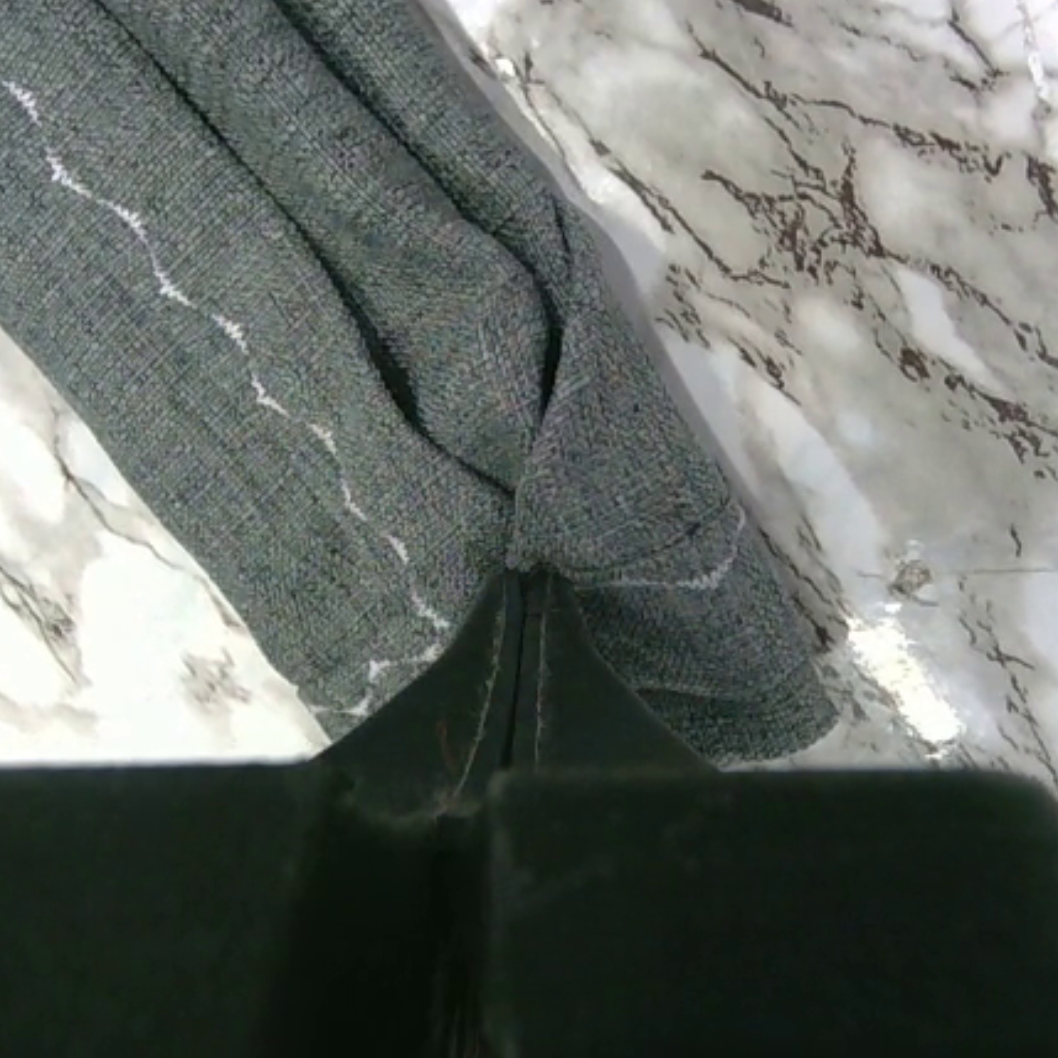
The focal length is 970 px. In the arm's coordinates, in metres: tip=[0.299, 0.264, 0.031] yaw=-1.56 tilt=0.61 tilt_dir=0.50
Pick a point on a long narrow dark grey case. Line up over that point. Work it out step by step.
Long narrow dark grey case: pixel (245, 218)
Spot straight below the gripper: (566, 555)
Gap right in the picture ≈ -0.046 m
Gap up in the picture ≈ 0.056 m
Picture right, in the arm's axes = (cos(yaw), sin(yaw)) = (cos(-1.56), sin(-1.56)) = (0.011, -1.000)
Picture up, in the arm's axes = (-sin(yaw), cos(yaw)) = (1.000, 0.011)
Move = gap right × picture right + gap up × picture up = -0.046 × (0.011, -1.000) + 0.056 × (1.000, 0.011) = (0.055, 0.047) m
New position = tip + move = (0.299, 0.264) + (0.055, 0.047) = (0.354, 0.311) m
Length of the move = √(0.055² + 0.047²) = 0.072 m
Lined up to begin with (within 0.02 m)? 0.072 ≥ 0.02, so no
